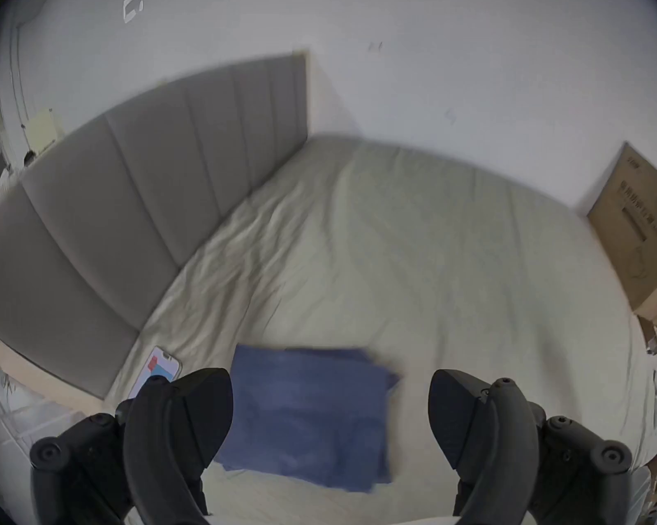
camera-to-point at column 342, row 312 distance (cm):
39.4
camera range to the point at column 313, row 121 (cm):
93.7
d(the point at column 213, row 303, the point at column 142, row 331) (cm):
16.1
nearest pick (the point at column 309, row 293, the point at column 336, row 152):
point at column 309, row 293
camera range to the point at column 213, row 303 (cm):
39.6
the point at column 418, row 100 z-depth (cm):
73.6
distance from camera to the point at column 142, row 331 (cm):
34.3
